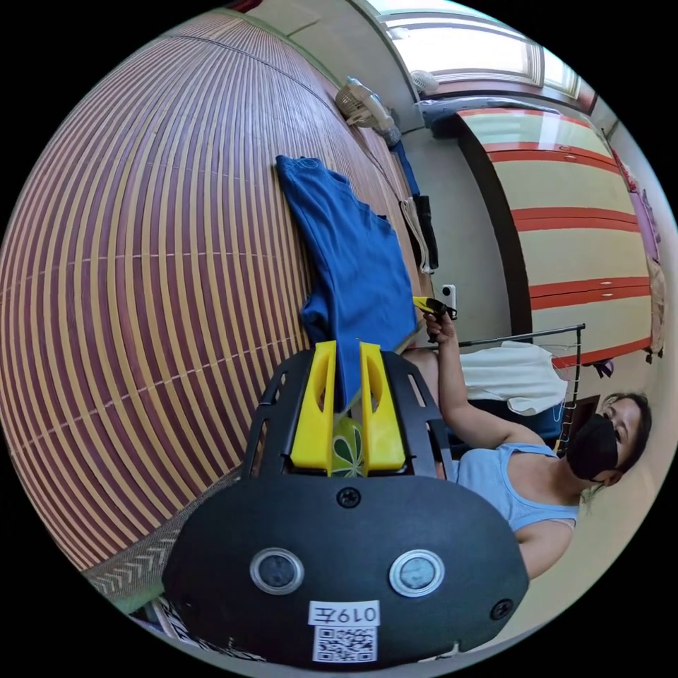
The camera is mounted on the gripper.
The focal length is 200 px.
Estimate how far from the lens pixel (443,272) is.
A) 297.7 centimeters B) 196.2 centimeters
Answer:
B
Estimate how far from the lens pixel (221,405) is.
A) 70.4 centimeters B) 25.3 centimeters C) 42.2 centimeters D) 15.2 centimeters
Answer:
D
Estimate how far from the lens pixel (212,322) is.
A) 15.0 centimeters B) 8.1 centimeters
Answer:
A
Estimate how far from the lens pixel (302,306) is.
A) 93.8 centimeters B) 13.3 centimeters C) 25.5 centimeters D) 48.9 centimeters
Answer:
C
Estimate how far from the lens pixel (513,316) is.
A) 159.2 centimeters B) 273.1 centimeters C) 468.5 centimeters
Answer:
A
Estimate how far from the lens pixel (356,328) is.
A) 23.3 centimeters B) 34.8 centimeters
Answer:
B
